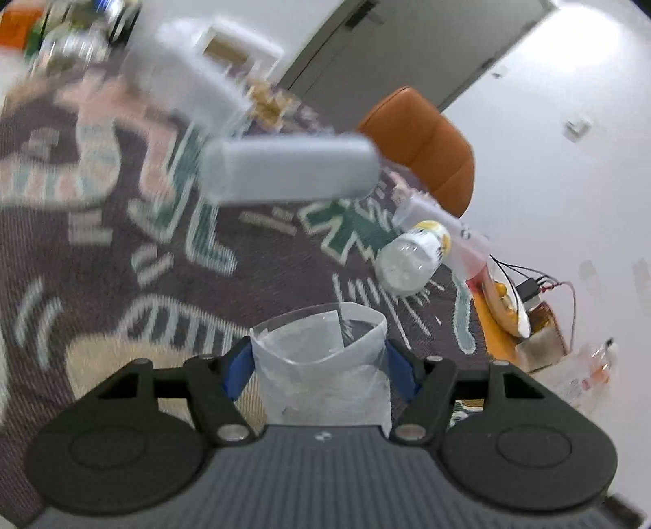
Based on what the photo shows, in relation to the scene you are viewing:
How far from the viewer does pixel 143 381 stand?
0.244 ft

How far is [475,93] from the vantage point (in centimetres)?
137.7

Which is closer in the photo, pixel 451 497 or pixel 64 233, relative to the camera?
pixel 451 497

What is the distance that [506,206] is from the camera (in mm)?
1041

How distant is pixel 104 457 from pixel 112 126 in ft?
0.935

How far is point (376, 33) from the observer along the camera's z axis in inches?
48.75

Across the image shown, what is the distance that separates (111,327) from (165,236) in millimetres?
81

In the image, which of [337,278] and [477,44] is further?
[477,44]

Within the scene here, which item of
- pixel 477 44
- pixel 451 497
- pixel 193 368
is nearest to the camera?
pixel 451 497

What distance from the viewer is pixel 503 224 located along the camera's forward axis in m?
1.032

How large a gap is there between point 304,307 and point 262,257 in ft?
0.180

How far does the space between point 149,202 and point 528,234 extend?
1142 mm

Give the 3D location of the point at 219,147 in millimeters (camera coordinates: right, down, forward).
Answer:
(-79, -96, 210)

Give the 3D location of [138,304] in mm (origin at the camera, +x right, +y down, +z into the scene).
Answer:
(-115, 20, 163)

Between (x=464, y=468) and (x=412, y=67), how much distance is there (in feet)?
6.139

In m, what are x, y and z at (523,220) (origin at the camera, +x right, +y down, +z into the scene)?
(0.760, -0.192, 0.952)

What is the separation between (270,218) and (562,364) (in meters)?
0.547

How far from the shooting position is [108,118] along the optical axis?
0.686 feet

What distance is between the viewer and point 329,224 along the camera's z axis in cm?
33.0

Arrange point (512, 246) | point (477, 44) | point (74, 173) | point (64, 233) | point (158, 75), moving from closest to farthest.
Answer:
point (64, 233)
point (74, 173)
point (158, 75)
point (512, 246)
point (477, 44)

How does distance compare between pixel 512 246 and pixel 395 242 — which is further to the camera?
pixel 512 246

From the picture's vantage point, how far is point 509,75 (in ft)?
3.818

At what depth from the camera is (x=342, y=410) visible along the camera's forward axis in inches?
4.39
